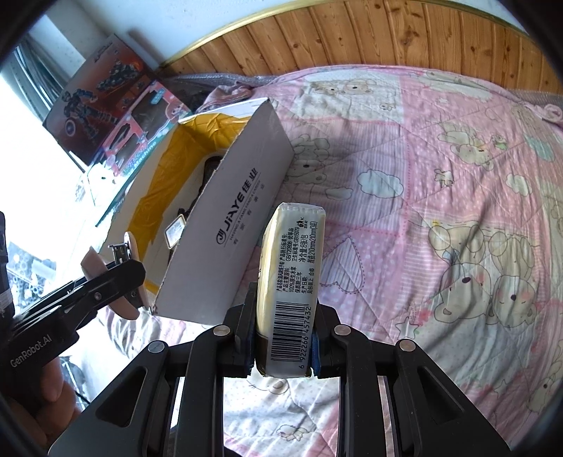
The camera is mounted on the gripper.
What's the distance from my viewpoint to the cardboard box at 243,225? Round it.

11 inches

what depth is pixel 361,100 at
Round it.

15 inches

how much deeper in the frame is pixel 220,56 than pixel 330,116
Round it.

5 inches

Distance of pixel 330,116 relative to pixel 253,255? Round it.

12 inches

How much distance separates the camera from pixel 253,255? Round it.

12 inches

